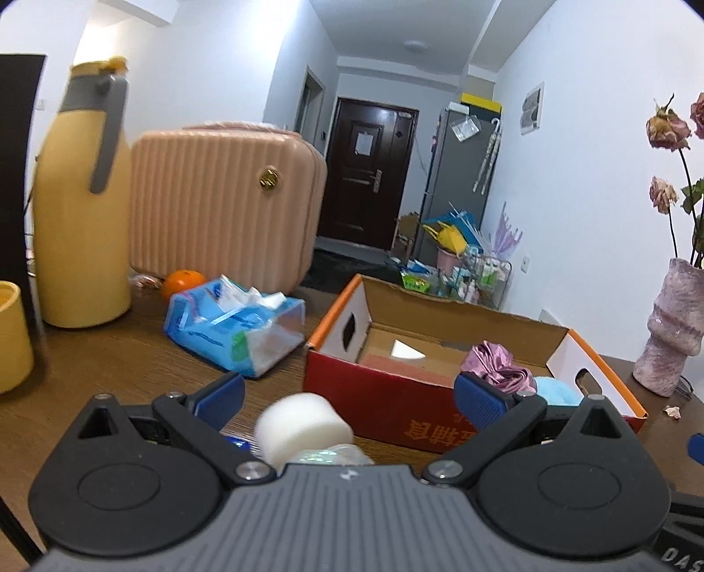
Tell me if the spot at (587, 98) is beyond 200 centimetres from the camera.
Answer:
no
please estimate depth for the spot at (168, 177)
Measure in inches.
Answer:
about 15.4 inches
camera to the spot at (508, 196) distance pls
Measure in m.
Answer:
about 2.150 metres
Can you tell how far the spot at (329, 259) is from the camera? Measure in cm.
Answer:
about 128.2 centimetres
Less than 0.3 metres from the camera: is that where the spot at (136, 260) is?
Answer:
no
